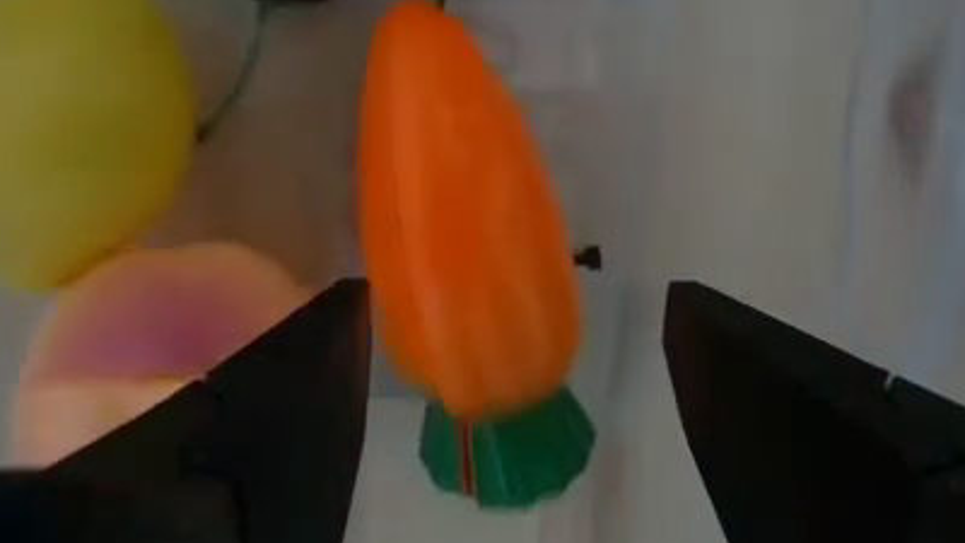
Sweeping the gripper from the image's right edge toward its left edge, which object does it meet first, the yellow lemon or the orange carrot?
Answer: The orange carrot.
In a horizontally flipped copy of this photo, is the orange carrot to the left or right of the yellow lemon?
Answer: Left.
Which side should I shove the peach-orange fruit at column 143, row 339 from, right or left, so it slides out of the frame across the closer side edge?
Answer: Right.
